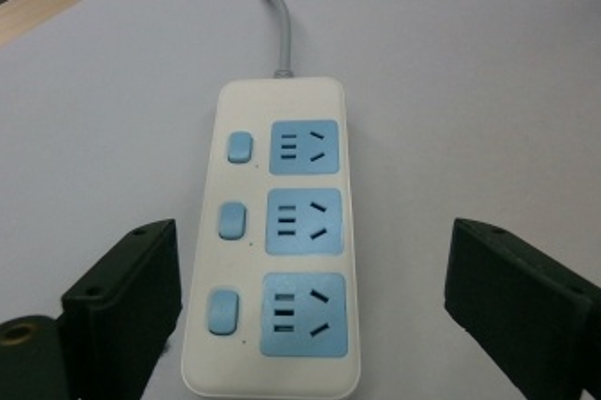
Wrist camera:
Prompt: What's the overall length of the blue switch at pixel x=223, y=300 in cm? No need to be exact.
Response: Approximately 2 cm.

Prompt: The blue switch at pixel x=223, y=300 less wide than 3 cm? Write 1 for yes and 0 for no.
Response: 1

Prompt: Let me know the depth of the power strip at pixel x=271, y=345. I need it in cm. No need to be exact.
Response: It's roughly 16 cm from the lens.

